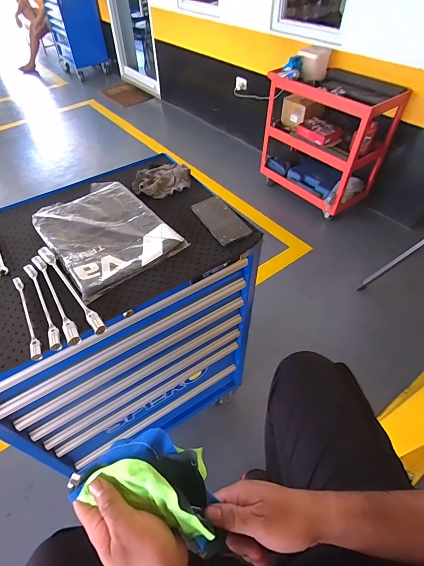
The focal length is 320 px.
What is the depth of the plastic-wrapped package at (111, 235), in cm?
72.5
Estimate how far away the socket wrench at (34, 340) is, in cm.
58.8
